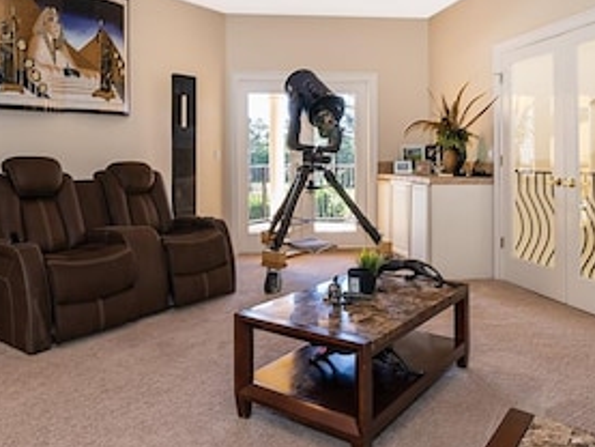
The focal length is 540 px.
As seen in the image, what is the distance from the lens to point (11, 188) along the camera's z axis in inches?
133

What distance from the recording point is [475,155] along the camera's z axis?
5280 mm

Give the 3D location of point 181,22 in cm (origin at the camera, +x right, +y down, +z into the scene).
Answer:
(-117, -202, 509)

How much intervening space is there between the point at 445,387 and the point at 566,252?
78.3 inches

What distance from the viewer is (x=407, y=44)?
6.02 m

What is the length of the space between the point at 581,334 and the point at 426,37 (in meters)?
3.64

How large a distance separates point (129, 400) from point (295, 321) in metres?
0.88

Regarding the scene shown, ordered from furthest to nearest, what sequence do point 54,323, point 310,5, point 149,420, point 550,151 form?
point 310,5
point 550,151
point 54,323
point 149,420

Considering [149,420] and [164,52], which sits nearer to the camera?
[149,420]

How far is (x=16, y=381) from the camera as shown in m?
2.63

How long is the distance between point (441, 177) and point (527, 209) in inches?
28.4

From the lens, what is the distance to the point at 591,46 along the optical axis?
3.86m

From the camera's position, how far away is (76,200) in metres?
3.74

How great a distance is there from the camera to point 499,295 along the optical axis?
448 centimetres

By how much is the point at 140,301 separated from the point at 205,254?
62 cm

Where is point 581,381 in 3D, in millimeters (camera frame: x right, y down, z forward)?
(1336, 735, 2943)

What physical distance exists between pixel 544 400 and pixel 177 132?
3576 millimetres

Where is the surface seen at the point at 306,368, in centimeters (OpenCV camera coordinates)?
(1, 65, 260)

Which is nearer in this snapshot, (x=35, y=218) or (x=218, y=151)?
(x=35, y=218)

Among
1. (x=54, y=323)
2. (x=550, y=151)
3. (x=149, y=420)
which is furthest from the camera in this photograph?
(x=550, y=151)

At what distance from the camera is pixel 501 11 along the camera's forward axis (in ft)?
15.5

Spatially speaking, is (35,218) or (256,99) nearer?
(35,218)

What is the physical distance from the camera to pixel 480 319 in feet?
12.7
